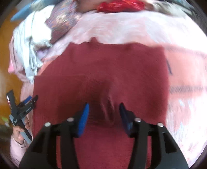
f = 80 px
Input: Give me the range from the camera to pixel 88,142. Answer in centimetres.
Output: 13.8
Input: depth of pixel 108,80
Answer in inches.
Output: 6.0
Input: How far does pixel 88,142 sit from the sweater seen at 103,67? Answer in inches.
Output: 6.7
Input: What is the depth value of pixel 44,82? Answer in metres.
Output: 0.248
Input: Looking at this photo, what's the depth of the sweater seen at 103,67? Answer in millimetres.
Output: 179
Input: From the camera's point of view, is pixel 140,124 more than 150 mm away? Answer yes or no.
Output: No.
